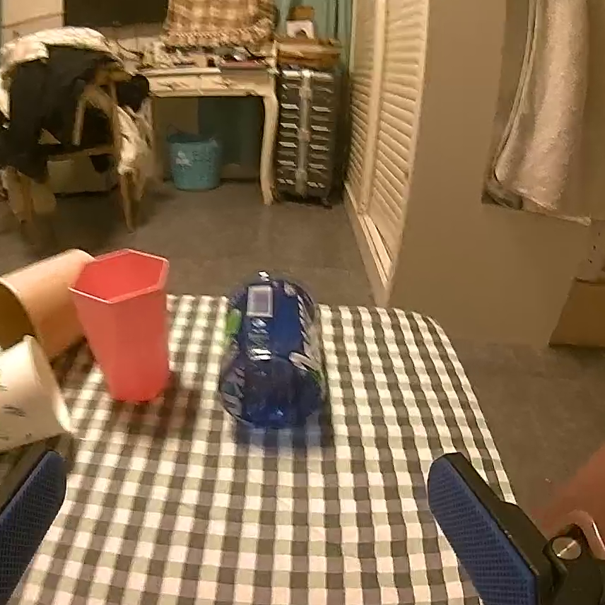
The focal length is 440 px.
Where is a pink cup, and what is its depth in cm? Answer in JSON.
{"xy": [126, 333], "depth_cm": 26.8}
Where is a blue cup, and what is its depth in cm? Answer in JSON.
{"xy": [274, 357], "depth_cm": 25.4}
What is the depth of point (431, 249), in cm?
106.1
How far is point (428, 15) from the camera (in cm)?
73.3
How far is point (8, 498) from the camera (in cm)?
7.5
